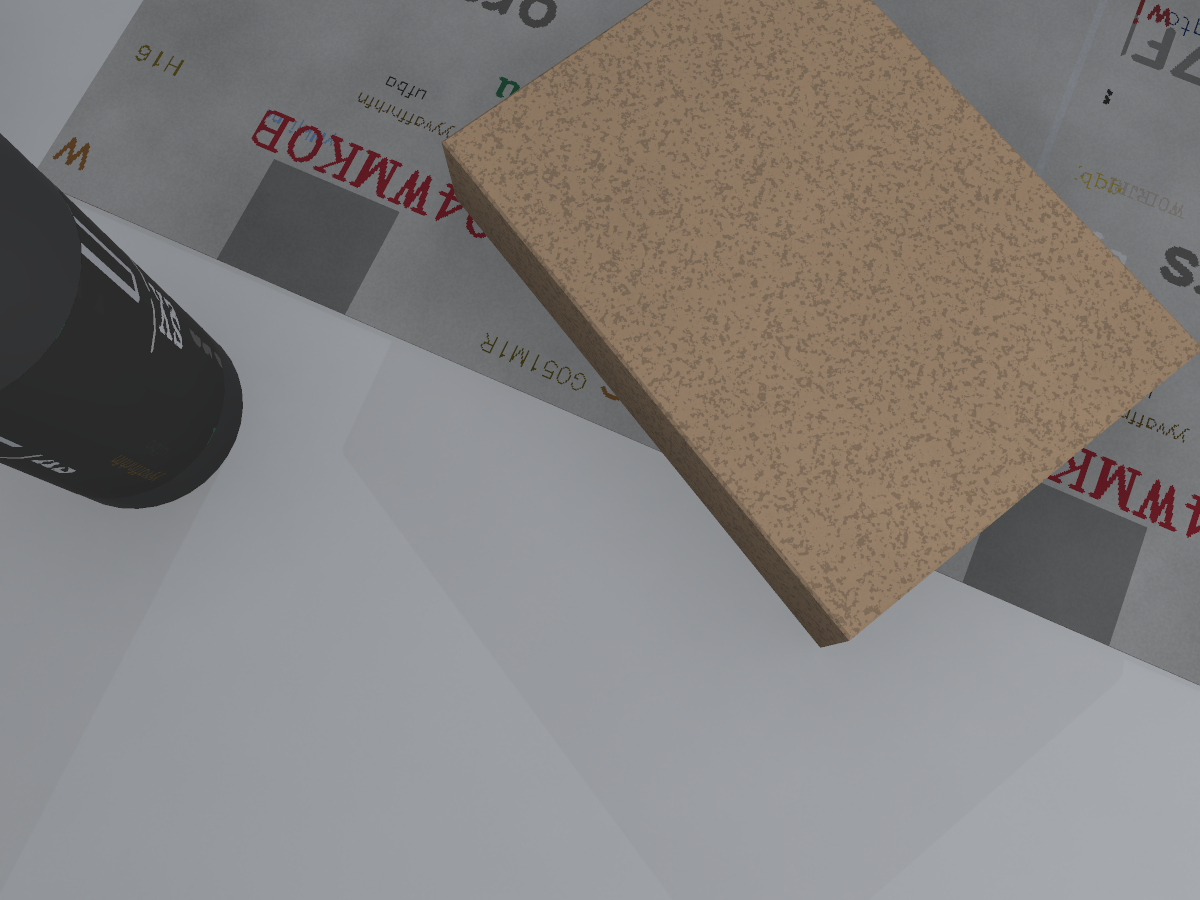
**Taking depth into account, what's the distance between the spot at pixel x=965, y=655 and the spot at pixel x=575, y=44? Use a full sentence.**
The segment joining the spot at pixel x=965, y=655 and the spot at pixel x=575, y=44 has a length of 20.6 centimetres.

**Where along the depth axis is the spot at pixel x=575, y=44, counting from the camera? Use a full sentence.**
The distance between the lens and the spot at pixel x=575, y=44 is 31.3 centimetres.

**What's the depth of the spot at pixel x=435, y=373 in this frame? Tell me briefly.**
The depth of the spot at pixel x=435, y=373 is 28.9 centimetres.

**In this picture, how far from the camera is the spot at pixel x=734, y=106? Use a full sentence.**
The estimated depth of the spot at pixel x=734, y=106 from the camera is 27.2 centimetres.

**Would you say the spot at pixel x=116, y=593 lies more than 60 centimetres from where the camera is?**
No

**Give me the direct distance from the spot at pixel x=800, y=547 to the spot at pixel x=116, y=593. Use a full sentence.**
From the spot at pixel x=800, y=547 to the spot at pixel x=116, y=593 it is 17.6 centimetres.

